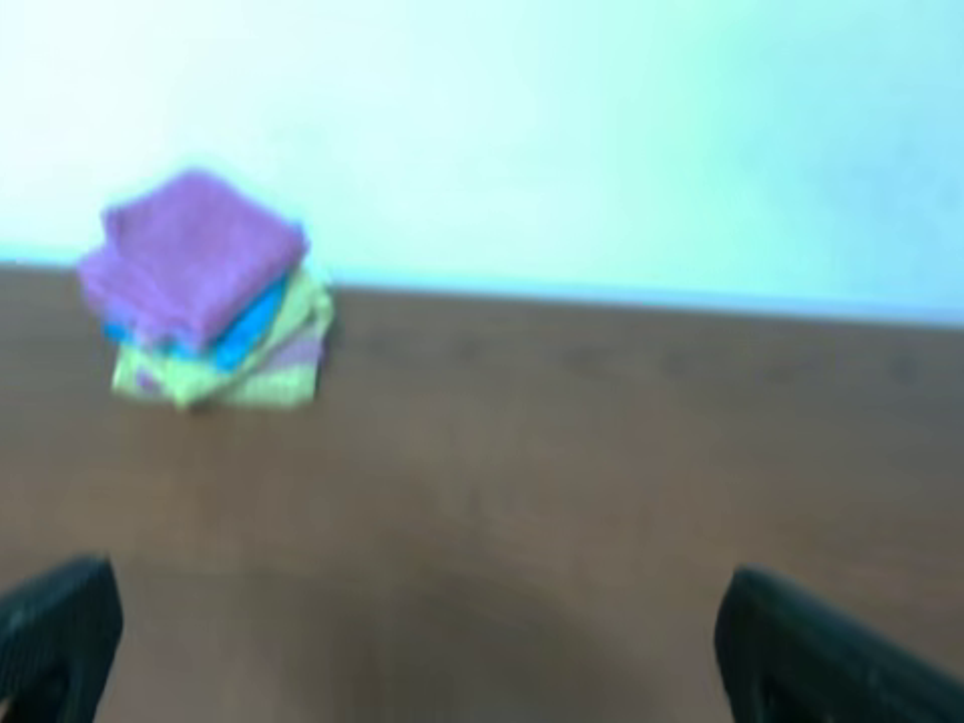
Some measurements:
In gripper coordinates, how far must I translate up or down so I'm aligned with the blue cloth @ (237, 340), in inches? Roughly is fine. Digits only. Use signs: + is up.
-5
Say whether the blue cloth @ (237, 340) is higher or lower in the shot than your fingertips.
higher
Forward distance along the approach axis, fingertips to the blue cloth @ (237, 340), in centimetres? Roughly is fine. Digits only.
39
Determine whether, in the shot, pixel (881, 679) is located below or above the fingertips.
below
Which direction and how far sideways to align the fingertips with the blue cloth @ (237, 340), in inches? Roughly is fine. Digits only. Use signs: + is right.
-5
